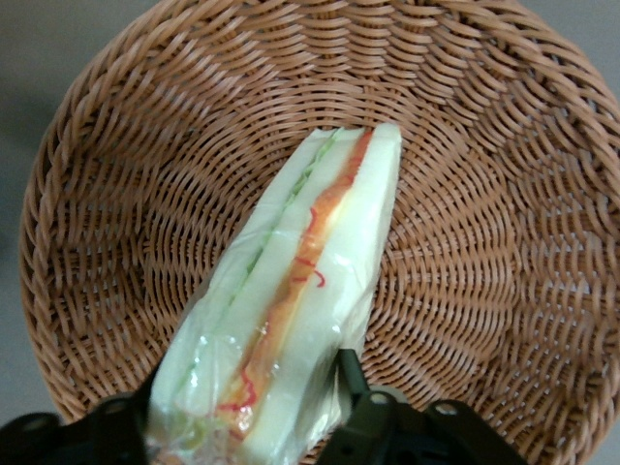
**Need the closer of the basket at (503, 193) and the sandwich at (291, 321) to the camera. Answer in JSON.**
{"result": "sandwich"}

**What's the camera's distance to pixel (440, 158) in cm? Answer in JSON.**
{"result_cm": 20.1}

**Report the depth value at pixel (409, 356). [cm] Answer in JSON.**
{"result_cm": 22.2}

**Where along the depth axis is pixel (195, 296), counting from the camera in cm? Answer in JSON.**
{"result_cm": 21.9}

